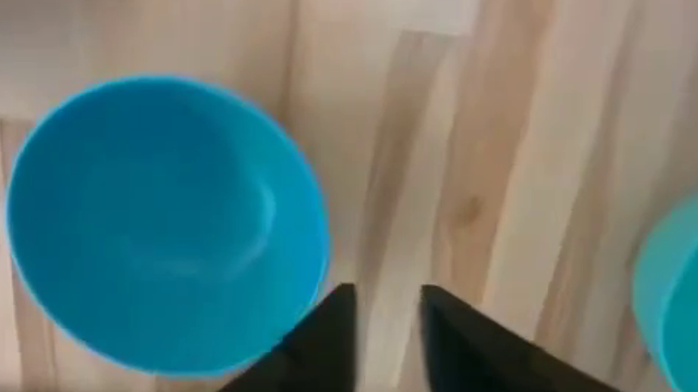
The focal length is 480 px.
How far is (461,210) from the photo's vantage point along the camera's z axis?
0.985 ft

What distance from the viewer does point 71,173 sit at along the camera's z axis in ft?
0.772

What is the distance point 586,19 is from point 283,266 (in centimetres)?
21.9

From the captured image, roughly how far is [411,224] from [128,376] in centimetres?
22.4

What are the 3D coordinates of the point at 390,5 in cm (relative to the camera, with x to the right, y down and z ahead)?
(2.3, -10.4, 26.6)

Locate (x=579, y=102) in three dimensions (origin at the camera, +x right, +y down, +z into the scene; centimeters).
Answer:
(13.6, -5.5, 28.4)

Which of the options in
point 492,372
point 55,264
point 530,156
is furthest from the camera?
point 530,156

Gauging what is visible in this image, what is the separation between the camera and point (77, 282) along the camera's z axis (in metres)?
0.240

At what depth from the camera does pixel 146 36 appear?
0.874 feet

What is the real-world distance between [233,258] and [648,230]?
267 mm

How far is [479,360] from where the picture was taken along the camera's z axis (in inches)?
2.66

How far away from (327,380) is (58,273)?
0.735 feet

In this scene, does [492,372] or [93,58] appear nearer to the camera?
[492,372]

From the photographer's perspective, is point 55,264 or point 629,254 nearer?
point 55,264

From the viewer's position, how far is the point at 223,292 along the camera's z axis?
0.275m

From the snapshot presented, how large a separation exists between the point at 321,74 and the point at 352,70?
1.8 centimetres

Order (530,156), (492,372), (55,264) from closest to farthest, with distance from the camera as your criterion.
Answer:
1. (492,372)
2. (55,264)
3. (530,156)

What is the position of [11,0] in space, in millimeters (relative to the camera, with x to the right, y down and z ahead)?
(-182, -105, 259)

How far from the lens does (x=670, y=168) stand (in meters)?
0.298

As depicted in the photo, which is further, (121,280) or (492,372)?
(121,280)

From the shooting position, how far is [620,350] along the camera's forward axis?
0.336 meters

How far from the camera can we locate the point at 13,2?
0.259 m

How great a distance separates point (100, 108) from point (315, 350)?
0.192m
